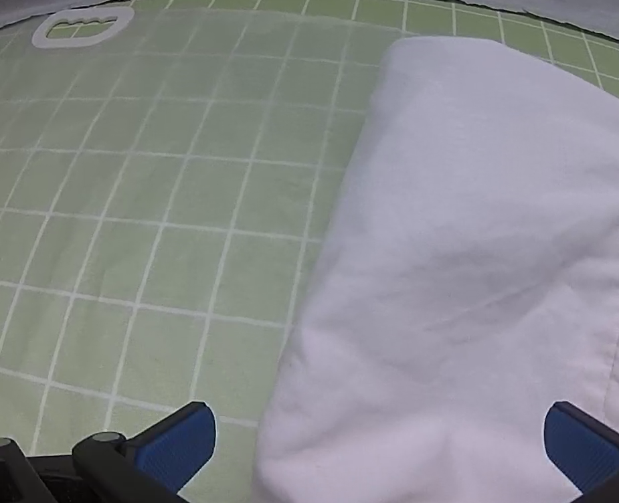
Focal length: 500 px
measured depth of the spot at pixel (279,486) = 6.3in
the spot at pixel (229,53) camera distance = 12.8in
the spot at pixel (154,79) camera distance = 12.4in
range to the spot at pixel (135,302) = 9.2in
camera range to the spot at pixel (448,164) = 6.9in
